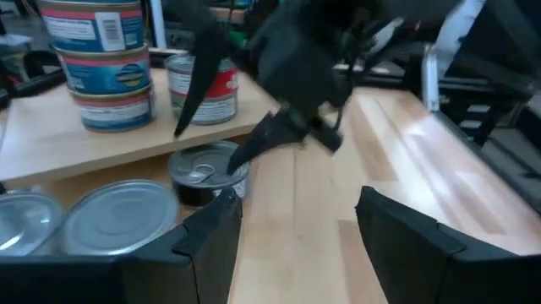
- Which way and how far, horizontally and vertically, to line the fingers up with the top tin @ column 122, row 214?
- 134 millimeters left / 68 millimeters down
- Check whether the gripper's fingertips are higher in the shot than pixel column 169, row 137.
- no
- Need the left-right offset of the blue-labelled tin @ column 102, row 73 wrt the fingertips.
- 174 millimeters left
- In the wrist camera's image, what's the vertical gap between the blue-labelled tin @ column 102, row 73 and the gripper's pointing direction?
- 40 millimeters up
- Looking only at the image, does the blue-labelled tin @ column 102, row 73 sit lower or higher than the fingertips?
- higher
